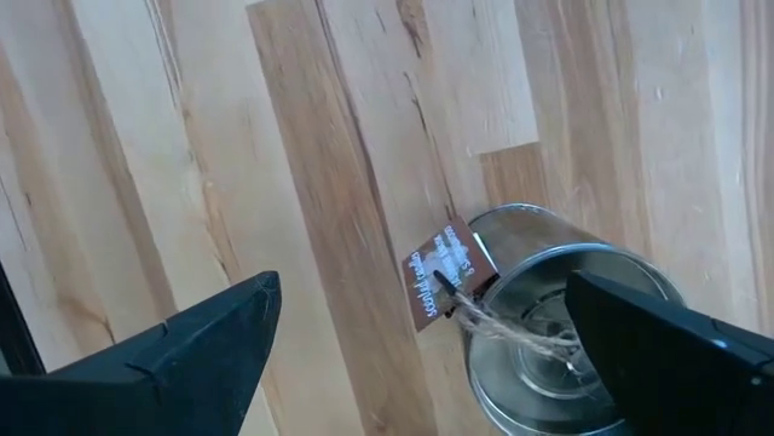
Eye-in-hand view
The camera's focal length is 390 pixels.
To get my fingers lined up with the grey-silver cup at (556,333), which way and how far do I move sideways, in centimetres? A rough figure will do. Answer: Right 4cm.
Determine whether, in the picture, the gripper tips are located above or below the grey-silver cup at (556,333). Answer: Above.
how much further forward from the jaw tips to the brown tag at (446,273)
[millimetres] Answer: 33mm.
